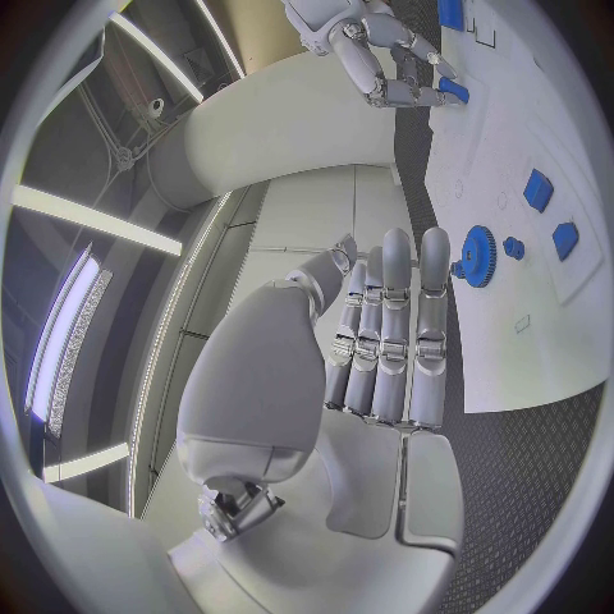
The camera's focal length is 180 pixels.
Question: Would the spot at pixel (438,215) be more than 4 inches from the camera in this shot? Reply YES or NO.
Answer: YES

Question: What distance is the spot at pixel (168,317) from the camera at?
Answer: 47.0 inches

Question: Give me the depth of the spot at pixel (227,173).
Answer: 46.5 inches

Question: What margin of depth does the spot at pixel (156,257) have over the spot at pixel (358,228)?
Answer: 12.5 inches

